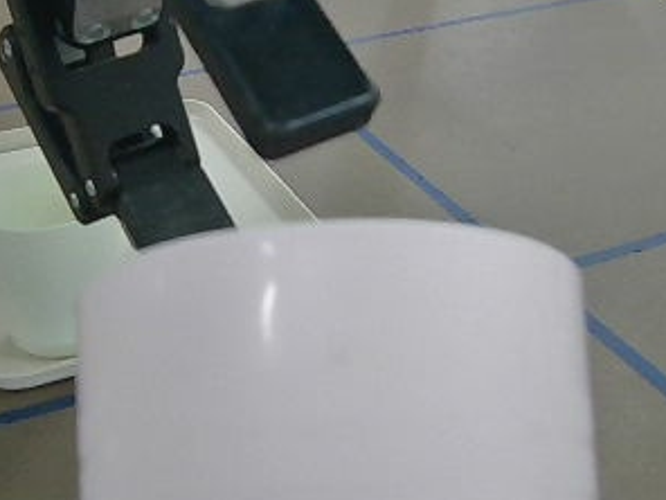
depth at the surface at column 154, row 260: 139 millimetres.
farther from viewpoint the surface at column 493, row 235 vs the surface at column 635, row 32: The surface at column 635, row 32.
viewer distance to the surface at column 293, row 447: 129 millimetres.
